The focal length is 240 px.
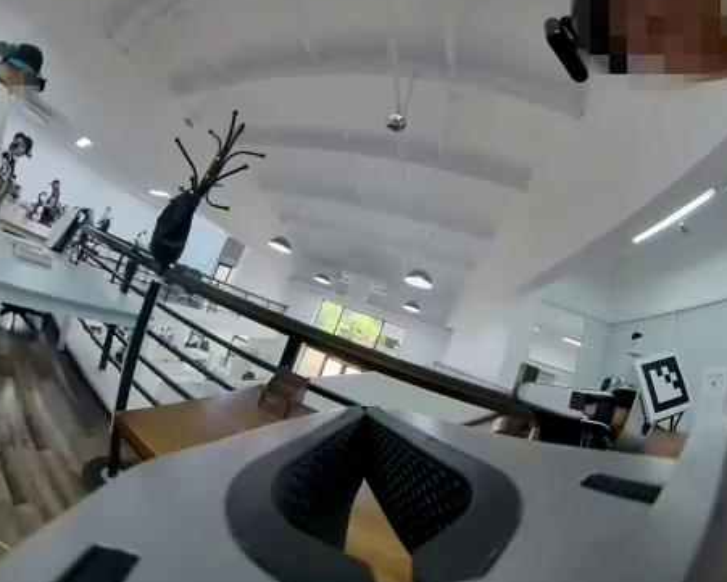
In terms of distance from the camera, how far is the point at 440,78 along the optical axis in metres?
2.047

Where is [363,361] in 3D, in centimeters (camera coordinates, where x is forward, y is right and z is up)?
(96.6, 0.0, -28.6)

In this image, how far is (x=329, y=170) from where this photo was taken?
167.96 inches

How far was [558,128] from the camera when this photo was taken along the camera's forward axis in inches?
79.89

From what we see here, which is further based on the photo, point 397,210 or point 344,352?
point 397,210

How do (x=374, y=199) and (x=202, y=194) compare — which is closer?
(x=202, y=194)

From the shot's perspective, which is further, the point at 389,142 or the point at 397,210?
the point at 397,210

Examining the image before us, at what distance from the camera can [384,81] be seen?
7.596ft

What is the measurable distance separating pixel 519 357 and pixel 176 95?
22.574ft

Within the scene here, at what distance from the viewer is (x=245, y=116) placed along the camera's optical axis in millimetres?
3348

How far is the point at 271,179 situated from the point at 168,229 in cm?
506.6

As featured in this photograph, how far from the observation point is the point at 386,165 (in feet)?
12.242

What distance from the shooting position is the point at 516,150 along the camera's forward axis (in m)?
2.601

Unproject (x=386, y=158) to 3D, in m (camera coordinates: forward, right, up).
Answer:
(3.560, 0.361, 2.079)

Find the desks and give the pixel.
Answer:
[87,292]

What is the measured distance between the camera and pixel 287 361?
1.038 metres

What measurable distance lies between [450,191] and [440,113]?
141.3 centimetres

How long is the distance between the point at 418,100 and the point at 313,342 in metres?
2.988
